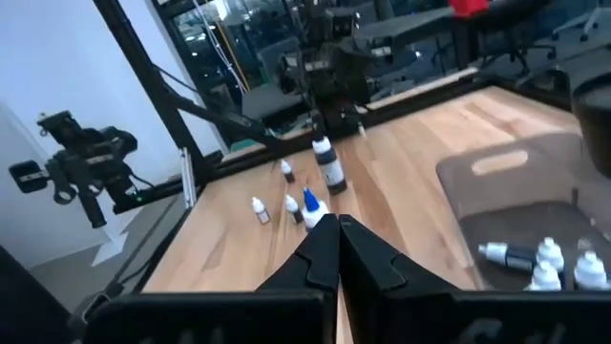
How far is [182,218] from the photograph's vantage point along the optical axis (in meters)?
0.669

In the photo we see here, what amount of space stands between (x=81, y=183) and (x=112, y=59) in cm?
240.8

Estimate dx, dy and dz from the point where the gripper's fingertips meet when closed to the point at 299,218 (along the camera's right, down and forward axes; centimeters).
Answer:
(-2.8, 5.3, 38.4)

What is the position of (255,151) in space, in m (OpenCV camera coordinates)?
(-0.149, -0.058, 0.835)

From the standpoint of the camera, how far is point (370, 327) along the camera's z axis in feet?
0.222

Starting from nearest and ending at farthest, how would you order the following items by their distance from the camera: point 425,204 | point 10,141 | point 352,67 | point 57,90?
1. point 425,204
2. point 352,67
3. point 10,141
4. point 57,90

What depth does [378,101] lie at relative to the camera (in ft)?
2.682

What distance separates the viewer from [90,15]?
238.7cm

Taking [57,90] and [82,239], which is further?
[82,239]

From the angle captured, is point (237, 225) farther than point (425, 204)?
Yes

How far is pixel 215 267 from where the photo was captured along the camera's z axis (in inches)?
18.44

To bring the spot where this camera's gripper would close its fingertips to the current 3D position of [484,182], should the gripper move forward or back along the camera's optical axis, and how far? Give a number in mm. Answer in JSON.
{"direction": "forward", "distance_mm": 250}

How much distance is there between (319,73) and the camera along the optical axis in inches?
22.06

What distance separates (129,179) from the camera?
0.840 m

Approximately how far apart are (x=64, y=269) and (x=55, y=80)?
5.311 feet

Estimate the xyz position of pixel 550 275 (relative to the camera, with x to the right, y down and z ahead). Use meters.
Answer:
(0.179, 0.077, 0.229)

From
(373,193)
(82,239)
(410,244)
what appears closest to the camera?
(410,244)

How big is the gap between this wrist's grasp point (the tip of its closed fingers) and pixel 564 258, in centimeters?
28.9

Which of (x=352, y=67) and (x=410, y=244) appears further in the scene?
(x=352, y=67)

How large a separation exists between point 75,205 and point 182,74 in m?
1.566

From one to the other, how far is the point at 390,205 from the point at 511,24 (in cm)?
303.3

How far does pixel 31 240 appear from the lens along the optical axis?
2.693 m

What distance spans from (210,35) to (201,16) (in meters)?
0.194

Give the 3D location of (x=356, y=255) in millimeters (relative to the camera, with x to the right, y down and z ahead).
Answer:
(11, 20, 76)

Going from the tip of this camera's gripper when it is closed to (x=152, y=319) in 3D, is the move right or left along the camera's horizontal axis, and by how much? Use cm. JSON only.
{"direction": "left", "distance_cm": 2.8}

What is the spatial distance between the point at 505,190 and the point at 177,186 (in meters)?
0.736

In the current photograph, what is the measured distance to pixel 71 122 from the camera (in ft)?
2.274
